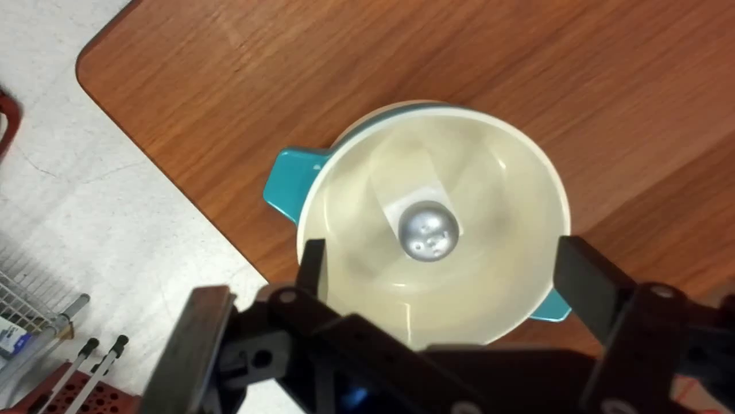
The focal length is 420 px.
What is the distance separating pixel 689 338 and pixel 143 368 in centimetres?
136.7

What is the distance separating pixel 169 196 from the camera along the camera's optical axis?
0.999 metres

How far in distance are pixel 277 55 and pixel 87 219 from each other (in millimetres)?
1020

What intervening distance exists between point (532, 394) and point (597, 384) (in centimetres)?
1.3

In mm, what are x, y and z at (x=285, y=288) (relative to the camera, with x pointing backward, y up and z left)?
(-115, -22, 23)

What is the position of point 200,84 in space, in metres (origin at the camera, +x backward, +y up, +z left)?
(-0.225, 0.066, 0.090)

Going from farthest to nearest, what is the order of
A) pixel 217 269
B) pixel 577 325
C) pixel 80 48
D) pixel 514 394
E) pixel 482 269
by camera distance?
pixel 217 269 → pixel 80 48 → pixel 577 325 → pixel 482 269 → pixel 514 394

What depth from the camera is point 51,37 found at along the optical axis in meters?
0.869

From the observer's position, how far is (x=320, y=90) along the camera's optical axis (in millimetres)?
228

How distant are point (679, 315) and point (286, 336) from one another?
100 mm

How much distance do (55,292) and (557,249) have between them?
1.282 m

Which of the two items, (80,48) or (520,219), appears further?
(80,48)

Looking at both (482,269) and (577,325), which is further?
(577,325)

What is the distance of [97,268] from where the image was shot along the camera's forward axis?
3.487 feet

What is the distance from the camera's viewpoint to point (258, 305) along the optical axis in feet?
0.378

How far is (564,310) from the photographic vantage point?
211mm

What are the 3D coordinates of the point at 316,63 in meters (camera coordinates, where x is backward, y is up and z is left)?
(-0.223, 0.077, 0.028)

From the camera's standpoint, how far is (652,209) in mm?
260

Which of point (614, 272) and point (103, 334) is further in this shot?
point (103, 334)

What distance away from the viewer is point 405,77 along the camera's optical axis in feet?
0.748

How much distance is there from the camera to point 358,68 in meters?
0.225

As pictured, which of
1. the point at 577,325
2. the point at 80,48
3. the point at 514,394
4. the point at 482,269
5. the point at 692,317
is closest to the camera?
the point at 514,394

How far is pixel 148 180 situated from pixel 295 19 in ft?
2.971
